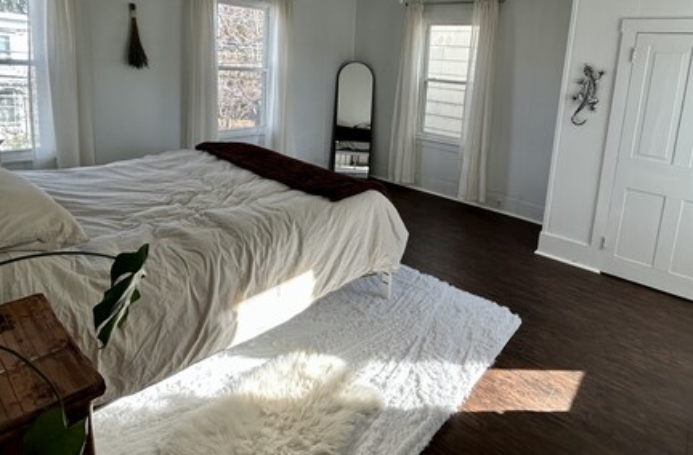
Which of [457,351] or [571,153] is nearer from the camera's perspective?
[457,351]

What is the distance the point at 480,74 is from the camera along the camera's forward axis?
15.4 ft

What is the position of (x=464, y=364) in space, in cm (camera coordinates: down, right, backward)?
(73, 65, -249)

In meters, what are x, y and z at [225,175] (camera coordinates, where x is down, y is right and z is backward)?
(-0.36, -0.78, -3.11)

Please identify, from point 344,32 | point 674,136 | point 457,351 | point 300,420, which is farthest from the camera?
point 344,32

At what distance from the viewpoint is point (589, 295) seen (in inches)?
128

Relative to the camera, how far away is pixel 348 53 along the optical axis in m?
6.03

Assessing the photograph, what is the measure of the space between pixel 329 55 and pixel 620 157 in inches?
149

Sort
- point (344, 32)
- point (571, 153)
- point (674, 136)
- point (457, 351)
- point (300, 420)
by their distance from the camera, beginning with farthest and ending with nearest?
point (344, 32), point (571, 153), point (674, 136), point (457, 351), point (300, 420)

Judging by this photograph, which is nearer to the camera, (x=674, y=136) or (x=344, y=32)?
(x=674, y=136)

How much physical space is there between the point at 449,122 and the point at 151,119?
3.17 m

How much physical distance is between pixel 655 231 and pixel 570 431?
79.4 inches

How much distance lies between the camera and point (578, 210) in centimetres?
370

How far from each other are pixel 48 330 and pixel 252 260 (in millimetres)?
1032

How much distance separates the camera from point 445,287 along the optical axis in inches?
129

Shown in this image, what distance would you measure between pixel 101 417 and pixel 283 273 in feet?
3.04

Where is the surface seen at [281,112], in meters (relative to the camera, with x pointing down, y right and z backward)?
(-1.32, -0.71, -5.23)

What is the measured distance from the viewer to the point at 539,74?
4394 mm

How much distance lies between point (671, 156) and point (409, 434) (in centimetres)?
275

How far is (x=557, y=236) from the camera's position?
3862 millimetres

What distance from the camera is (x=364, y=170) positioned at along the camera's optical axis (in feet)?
19.9

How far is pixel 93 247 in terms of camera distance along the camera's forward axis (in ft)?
6.56

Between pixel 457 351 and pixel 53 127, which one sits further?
pixel 53 127
